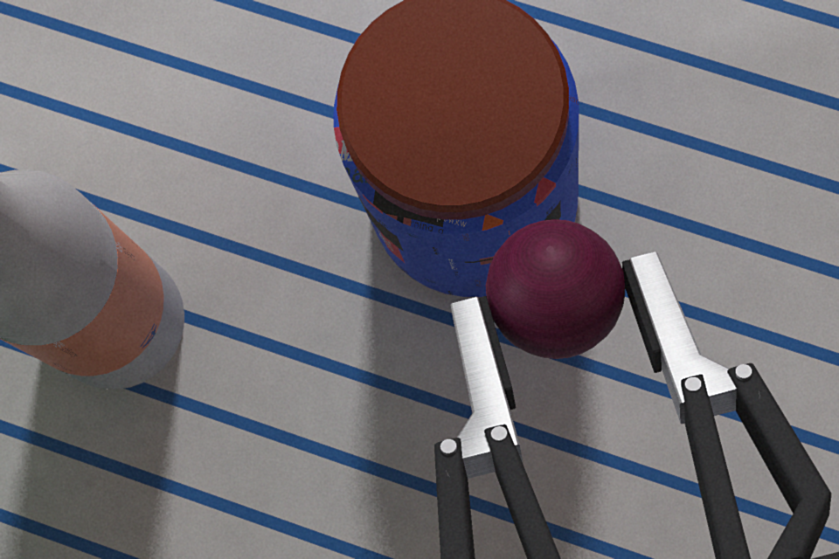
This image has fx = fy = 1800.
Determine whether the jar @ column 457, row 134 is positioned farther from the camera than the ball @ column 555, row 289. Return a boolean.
True
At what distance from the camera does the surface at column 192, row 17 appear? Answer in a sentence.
I'd say 795 mm.
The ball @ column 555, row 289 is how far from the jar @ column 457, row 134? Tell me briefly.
~109 mm
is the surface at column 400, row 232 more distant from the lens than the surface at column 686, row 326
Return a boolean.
True
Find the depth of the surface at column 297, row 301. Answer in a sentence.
The depth is 766 mm.
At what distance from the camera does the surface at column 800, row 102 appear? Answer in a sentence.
The surface at column 800, row 102 sits about 764 mm away.
